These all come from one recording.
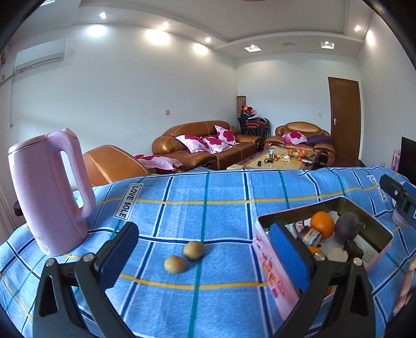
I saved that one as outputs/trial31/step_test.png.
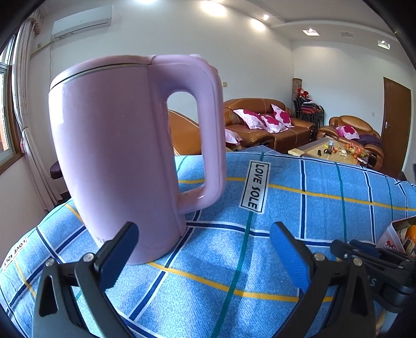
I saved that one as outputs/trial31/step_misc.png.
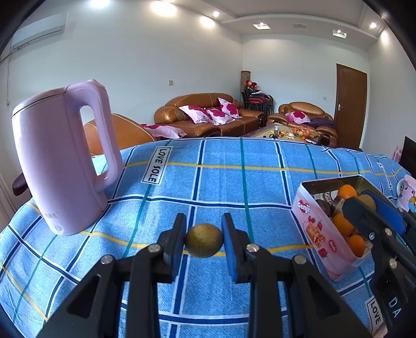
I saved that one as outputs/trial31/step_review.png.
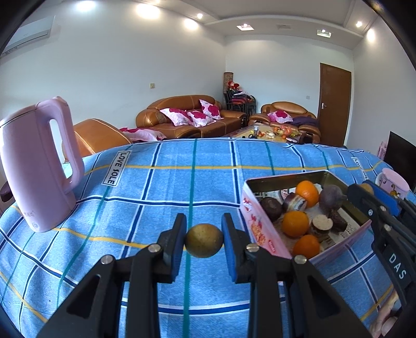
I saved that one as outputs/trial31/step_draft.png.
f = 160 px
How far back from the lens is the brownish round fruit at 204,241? About 0.10 m.
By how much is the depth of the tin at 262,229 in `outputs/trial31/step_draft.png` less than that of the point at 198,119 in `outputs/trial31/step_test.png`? 2.92 m.
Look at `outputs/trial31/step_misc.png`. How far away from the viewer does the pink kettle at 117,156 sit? About 0.11 m.
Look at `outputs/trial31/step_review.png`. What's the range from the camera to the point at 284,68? About 2.93 m.
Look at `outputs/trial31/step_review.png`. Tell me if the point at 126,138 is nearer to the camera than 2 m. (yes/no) Yes.
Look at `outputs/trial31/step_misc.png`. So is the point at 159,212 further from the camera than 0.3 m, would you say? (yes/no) No.
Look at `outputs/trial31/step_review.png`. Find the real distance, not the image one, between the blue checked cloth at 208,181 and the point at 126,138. About 0.82 m.
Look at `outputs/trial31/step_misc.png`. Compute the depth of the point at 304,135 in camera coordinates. About 2.35 m.
